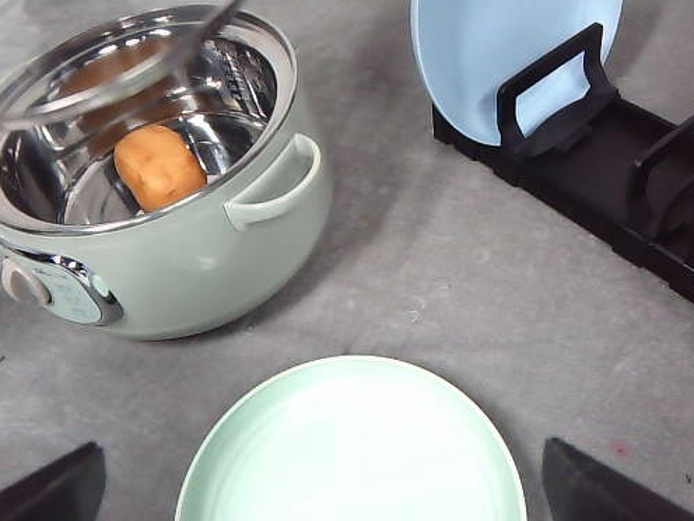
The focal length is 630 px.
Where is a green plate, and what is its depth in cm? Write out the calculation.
Position in the image: (351, 507)
Opposite edges: (178, 501), (525, 501)
Size in the image = 525 − 178 = 347 px
True size ≈ 19.9 cm
Depth = focal length × true size ÷ size in the image = 630 × 19.9 ÷ 347 = 36.1 cm
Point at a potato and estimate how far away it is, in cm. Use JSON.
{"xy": [161, 167], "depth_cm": 45.5}
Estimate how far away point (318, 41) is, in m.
0.680
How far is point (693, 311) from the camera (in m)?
0.416
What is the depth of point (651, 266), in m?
0.434
